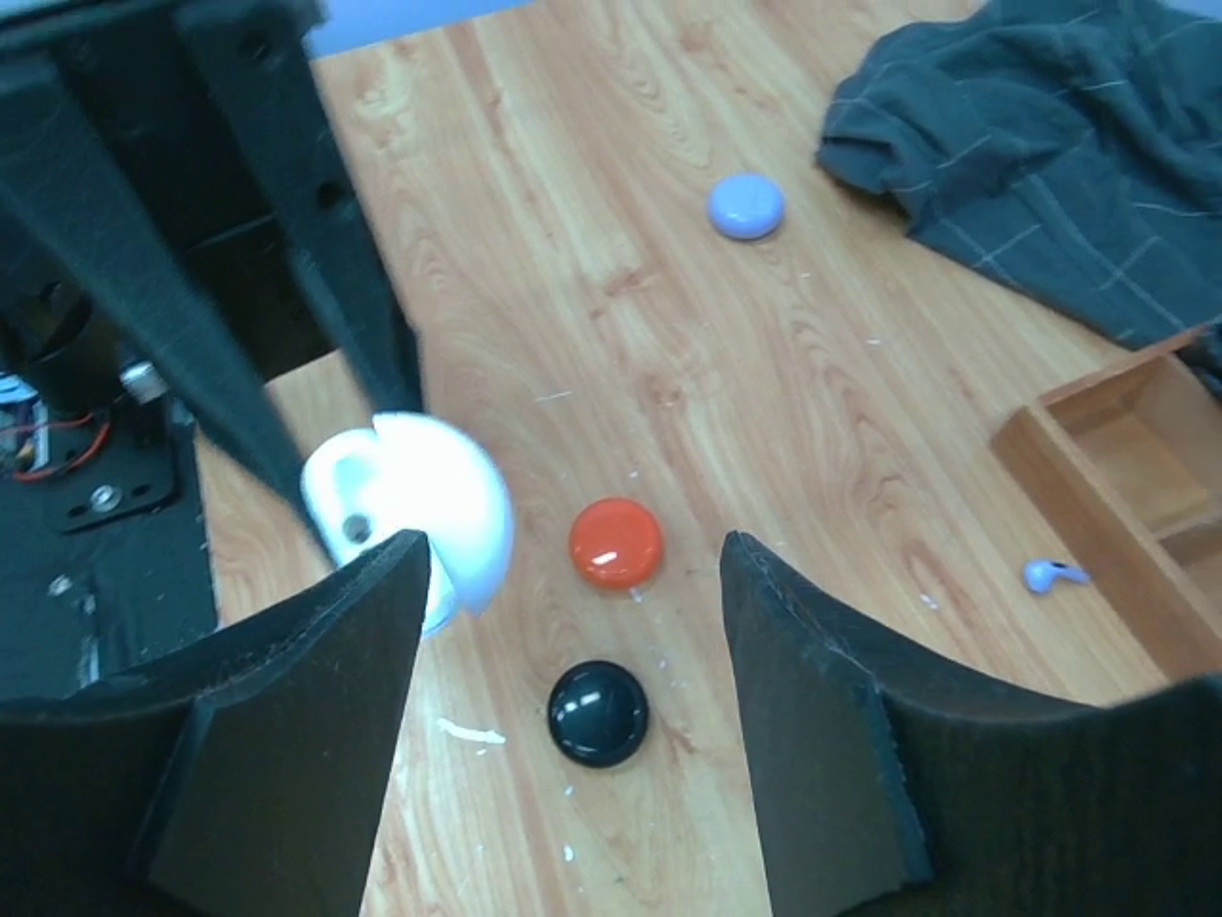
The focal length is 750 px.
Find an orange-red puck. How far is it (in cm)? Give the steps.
Position in the image: (617, 545)
Edges: (568, 543), (663, 543)
Size in pixels = 663 - 568 = 95 px
Real size ≈ 5.0 cm
Distance from the camera = focal length · real size / size in pixels = 750 · 5.0 / 95 = 39.5 cm
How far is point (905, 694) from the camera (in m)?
0.07
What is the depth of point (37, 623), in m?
0.39
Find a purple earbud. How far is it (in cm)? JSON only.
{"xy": [1049, 572], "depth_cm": 37.8}
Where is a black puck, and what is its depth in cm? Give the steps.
Position in the image: (598, 713)
Edges: (597, 660), (597, 767)
Size in pixels = 767 - 660 = 107 px
Real size ≈ 4.8 cm
Distance from the camera = focal length · real size / size in pixels = 750 · 4.8 / 107 = 33.6 cm
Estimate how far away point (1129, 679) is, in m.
0.36
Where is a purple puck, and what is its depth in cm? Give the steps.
Position in the image: (747, 207)
Edges: (707, 206), (785, 206)
Size in pixels = 785 - 707 = 78 px
Real size ≈ 5.2 cm
Distance from the camera = focal length · real size / size in pixels = 750 · 5.2 / 78 = 50.0 cm
